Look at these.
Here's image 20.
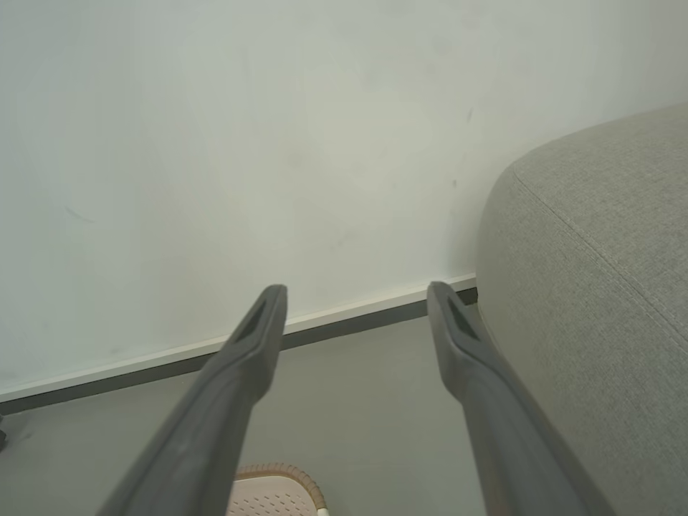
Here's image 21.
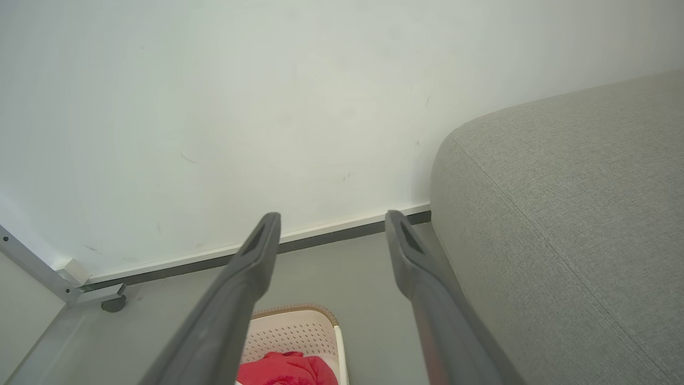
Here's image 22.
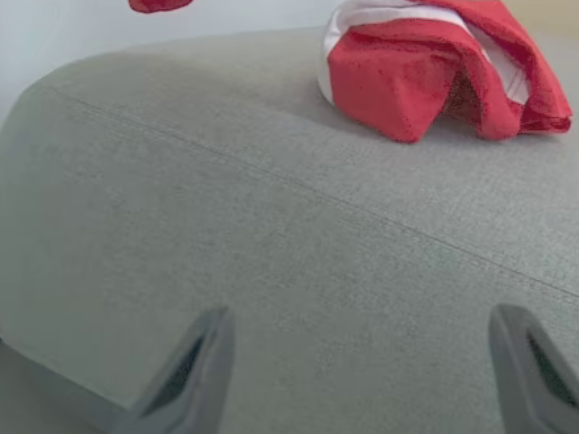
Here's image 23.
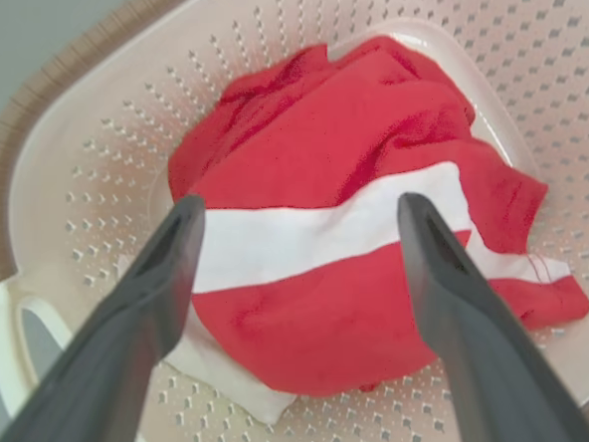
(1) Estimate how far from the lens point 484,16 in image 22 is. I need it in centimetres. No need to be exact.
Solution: 44cm
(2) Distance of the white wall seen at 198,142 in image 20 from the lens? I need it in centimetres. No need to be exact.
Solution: 49cm
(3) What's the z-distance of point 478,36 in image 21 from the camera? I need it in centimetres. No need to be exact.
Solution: 50cm
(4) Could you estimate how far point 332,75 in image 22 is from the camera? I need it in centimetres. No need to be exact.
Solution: 46cm
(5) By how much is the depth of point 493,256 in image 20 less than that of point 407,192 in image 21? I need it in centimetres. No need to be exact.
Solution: 30cm
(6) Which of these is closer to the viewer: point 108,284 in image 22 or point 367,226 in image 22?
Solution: point 367,226 in image 22
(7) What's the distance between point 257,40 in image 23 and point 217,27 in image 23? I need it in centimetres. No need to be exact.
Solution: 3cm
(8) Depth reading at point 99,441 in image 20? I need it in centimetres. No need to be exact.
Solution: 63cm
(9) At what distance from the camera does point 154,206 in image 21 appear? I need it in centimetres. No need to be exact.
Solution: 70cm
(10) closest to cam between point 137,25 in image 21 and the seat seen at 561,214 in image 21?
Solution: the seat seen at 561,214 in image 21
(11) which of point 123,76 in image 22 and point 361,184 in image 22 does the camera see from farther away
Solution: point 123,76 in image 22
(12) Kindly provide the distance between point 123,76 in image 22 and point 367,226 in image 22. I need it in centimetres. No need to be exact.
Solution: 24cm
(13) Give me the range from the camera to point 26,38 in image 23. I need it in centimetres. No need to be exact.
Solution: 30cm
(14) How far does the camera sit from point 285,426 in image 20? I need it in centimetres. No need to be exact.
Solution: 55cm
